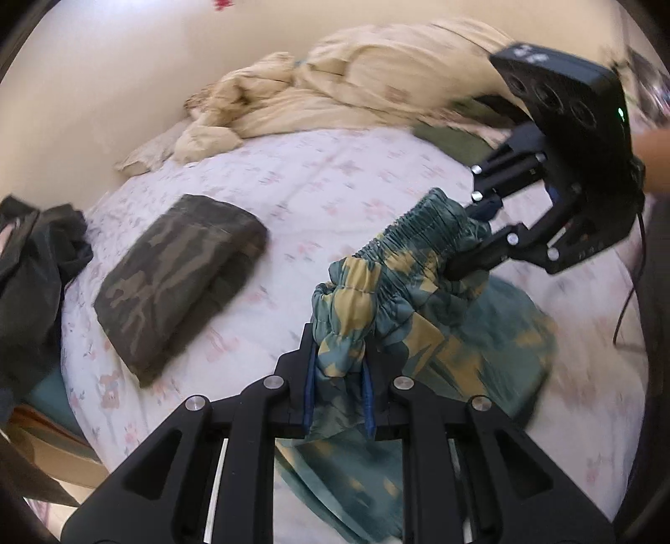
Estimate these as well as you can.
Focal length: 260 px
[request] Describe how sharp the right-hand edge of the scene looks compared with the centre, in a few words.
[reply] Blurrier than the centre
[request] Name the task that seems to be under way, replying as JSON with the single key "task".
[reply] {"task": "handling a garment on a bed with two grippers, possibly to fold it"}
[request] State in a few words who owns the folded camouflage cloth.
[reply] Can't tell from the photo
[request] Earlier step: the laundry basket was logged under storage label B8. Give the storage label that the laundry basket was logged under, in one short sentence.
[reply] The laundry basket was logged under storage label B8.
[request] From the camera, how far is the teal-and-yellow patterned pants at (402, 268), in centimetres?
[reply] 14.9 cm
